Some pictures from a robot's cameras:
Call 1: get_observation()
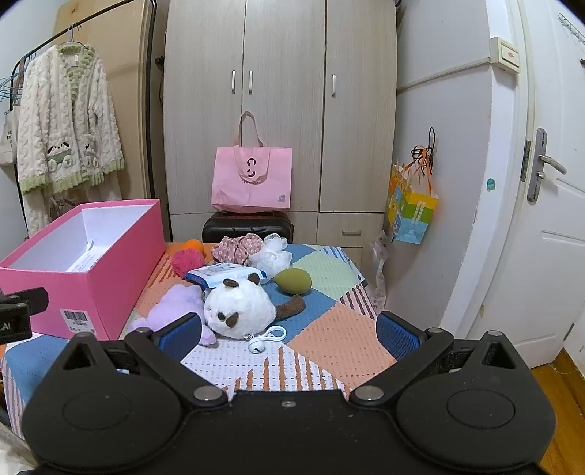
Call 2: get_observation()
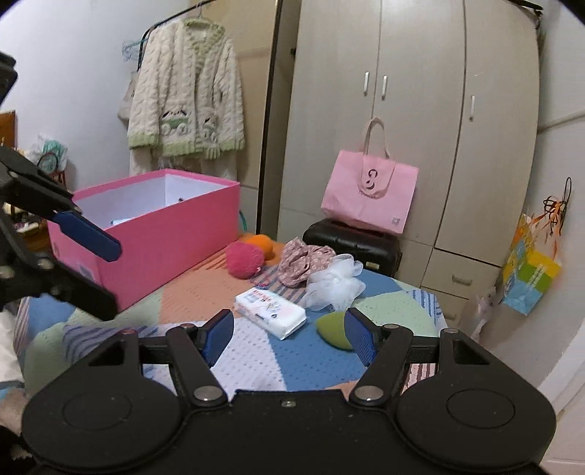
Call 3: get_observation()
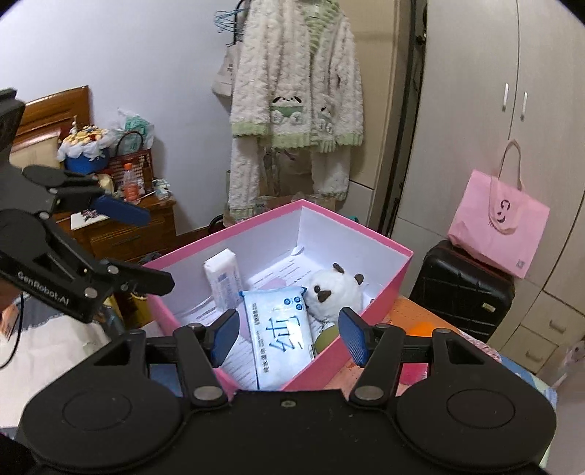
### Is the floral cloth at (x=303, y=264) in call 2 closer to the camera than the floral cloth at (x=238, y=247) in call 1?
yep

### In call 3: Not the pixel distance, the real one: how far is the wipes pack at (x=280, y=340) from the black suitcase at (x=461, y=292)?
28.8 in

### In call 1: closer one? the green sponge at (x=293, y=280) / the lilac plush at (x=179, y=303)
the lilac plush

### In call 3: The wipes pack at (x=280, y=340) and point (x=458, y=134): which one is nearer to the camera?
the wipes pack at (x=280, y=340)

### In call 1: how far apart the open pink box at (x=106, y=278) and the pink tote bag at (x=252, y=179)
33.3 in

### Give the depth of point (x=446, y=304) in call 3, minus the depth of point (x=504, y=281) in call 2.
5.3 in

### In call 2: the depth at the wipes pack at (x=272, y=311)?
12.0 in

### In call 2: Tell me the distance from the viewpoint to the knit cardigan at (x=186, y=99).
37.4 in

